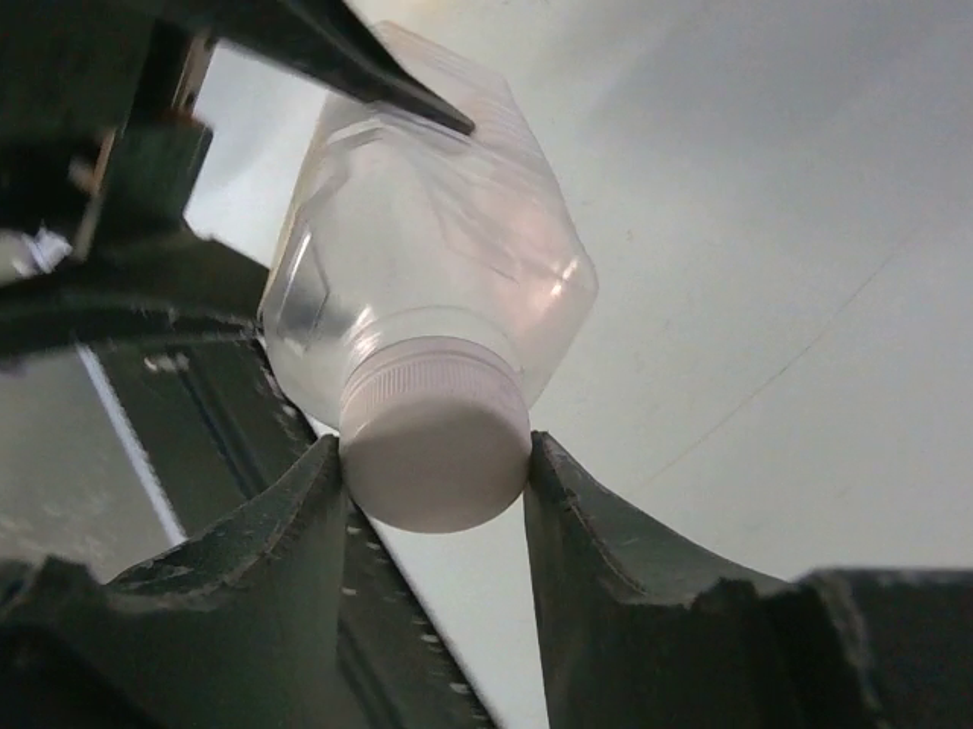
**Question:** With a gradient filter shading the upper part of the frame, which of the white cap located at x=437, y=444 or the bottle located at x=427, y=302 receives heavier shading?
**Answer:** the bottle

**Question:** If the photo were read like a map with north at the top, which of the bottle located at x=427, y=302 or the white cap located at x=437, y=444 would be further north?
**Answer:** the bottle

